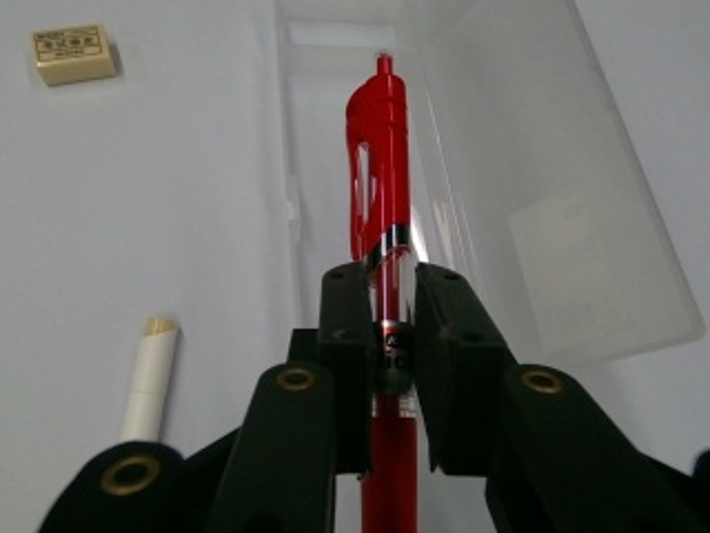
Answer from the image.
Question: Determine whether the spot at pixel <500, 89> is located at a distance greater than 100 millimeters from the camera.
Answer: Yes

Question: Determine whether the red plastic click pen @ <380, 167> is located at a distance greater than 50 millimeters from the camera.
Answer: Yes

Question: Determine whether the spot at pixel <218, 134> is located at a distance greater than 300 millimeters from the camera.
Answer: No

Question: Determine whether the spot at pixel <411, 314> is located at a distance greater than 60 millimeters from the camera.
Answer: Yes

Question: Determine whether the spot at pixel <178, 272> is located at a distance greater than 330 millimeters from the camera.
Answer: No

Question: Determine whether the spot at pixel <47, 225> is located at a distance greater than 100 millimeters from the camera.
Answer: Yes

